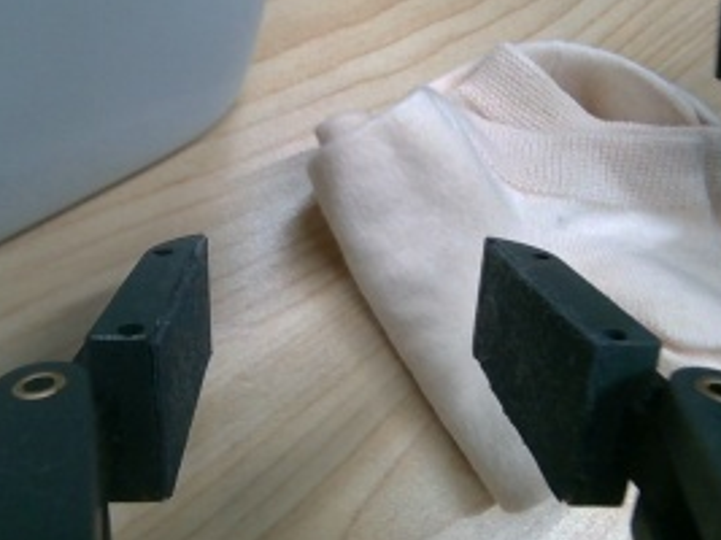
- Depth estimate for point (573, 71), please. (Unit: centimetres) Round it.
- It's roughly 15 centimetres from the lens.
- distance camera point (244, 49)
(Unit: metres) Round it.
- Roughly 0.12 metres.
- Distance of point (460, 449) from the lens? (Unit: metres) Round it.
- The depth is 0.13 metres.
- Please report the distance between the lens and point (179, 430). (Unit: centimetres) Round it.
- 8 centimetres from the camera.
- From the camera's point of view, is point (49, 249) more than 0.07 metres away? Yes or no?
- Yes.
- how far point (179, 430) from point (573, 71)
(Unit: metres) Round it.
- My estimate is 0.13 metres.
